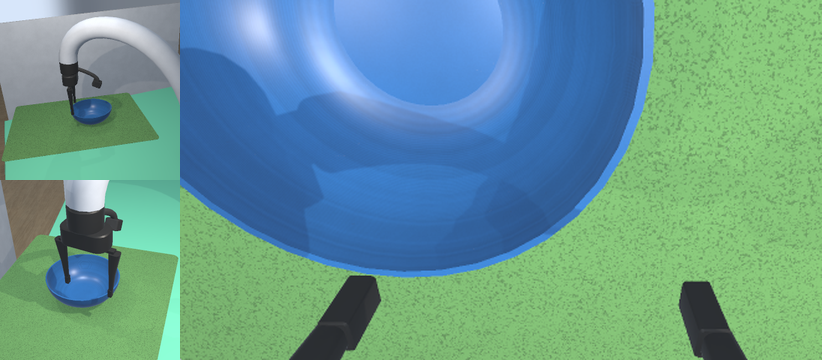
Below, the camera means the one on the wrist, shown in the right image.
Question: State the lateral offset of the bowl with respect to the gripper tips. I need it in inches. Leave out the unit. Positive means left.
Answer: 2.6

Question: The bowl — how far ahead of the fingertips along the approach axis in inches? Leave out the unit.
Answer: 3.2

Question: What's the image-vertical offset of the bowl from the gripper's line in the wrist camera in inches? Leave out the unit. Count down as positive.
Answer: -2.5

